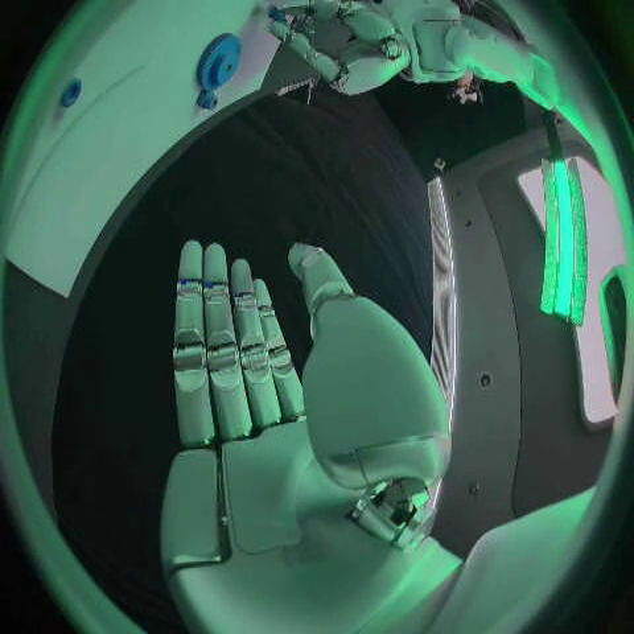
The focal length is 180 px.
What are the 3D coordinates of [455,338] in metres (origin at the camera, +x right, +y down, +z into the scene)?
(1.490, 0.185, 1.530)

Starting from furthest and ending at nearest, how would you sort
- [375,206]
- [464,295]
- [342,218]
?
1. [464,295]
2. [375,206]
3. [342,218]

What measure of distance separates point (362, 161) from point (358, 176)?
17.7 centimetres

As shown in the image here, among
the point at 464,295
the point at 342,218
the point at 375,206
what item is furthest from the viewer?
the point at 464,295

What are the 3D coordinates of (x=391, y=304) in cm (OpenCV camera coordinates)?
(52.2, -6.6, 112.5)

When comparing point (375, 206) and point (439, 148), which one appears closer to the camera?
point (375, 206)

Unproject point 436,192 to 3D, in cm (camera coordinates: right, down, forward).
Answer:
(191.9, -155.6, 213.8)

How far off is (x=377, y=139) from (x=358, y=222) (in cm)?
103.4

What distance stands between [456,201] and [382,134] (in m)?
1.31

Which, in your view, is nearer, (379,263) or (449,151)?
(379,263)

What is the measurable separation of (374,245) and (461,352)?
134.8 cm

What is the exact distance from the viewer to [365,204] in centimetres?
104.3

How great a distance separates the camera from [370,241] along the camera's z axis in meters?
1.04

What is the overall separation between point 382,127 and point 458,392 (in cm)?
237.3

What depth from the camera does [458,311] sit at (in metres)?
1.56

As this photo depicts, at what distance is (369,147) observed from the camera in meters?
1.19

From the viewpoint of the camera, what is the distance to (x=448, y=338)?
60.65 inches

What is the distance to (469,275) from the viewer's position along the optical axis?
1513mm

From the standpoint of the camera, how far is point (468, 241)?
1.58 metres

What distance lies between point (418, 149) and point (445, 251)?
1.32m

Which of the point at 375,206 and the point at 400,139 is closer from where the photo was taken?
the point at 375,206

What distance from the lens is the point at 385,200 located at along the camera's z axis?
122.9cm

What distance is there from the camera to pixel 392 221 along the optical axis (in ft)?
4.17
